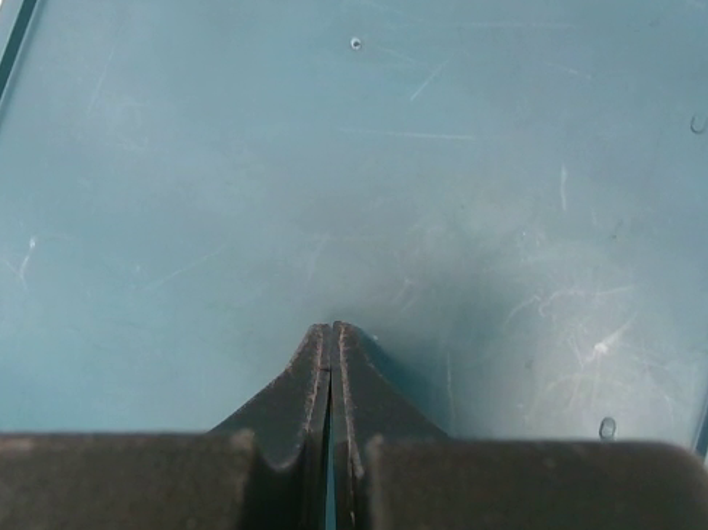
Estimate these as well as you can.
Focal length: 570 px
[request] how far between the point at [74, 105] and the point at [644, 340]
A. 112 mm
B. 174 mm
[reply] B. 174 mm
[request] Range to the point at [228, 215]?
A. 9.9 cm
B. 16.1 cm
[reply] B. 16.1 cm
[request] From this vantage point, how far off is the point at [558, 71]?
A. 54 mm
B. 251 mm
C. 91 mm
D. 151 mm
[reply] D. 151 mm
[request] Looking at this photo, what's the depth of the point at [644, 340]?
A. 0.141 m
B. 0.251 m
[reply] A. 0.141 m
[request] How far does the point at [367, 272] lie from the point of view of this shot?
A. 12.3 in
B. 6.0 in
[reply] B. 6.0 in
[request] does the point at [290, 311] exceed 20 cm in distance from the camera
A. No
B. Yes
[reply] A. No
